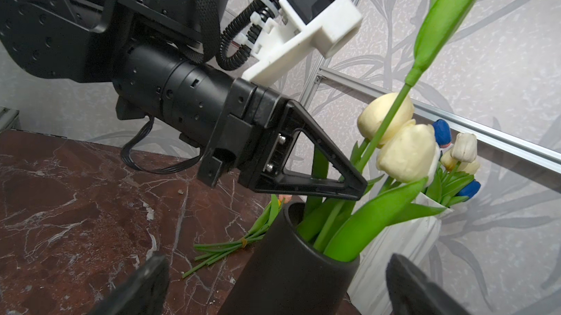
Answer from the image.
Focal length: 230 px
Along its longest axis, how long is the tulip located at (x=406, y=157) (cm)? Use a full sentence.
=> Measured end to end, the tulip located at (x=406, y=157) is approximately 4 cm.
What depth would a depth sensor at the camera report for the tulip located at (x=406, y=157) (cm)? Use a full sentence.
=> The camera depth at the tulip located at (x=406, y=157) is 16 cm.
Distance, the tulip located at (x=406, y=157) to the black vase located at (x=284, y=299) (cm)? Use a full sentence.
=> From the tulip located at (x=406, y=157) to the black vase located at (x=284, y=299) it is 13 cm.
